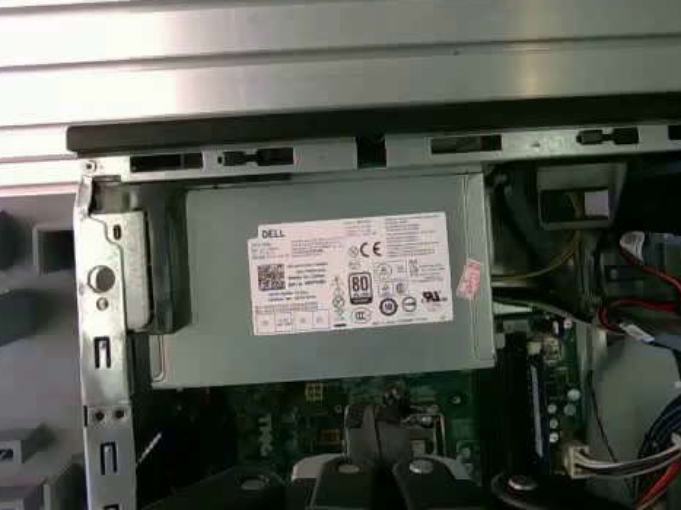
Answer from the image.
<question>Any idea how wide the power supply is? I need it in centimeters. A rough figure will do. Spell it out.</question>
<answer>eight centimetres</answer>
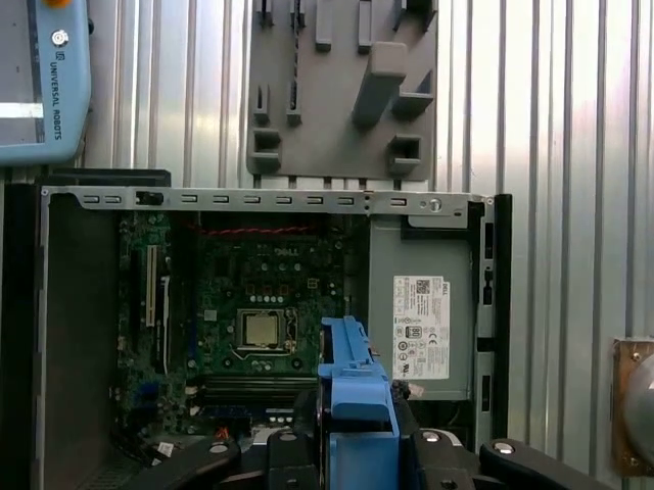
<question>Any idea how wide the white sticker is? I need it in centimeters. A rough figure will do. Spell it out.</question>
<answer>four centimetres</answer>
